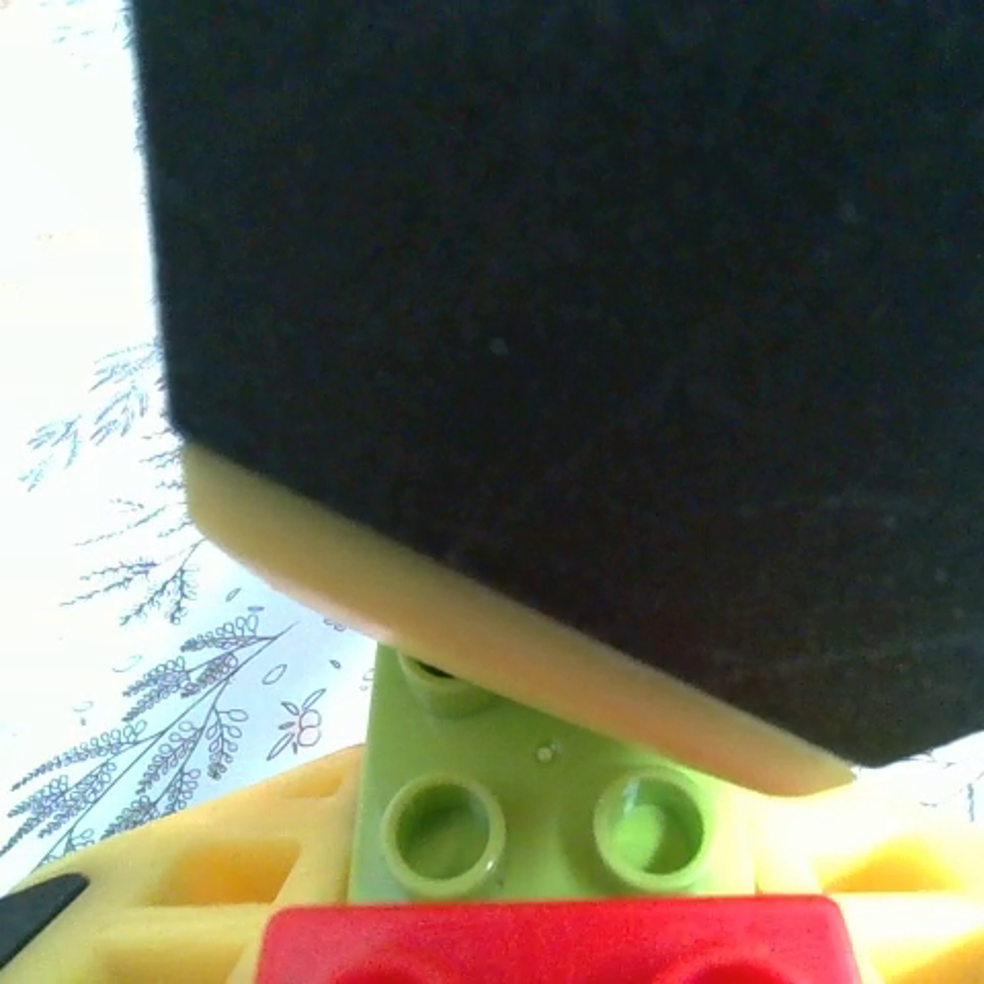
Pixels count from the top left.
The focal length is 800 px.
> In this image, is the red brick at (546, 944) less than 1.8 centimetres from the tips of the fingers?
No.
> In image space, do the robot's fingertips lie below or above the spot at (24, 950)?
Above.
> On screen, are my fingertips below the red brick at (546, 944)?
No.
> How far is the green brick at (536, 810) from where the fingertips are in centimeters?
Around 2.3 centimetres.
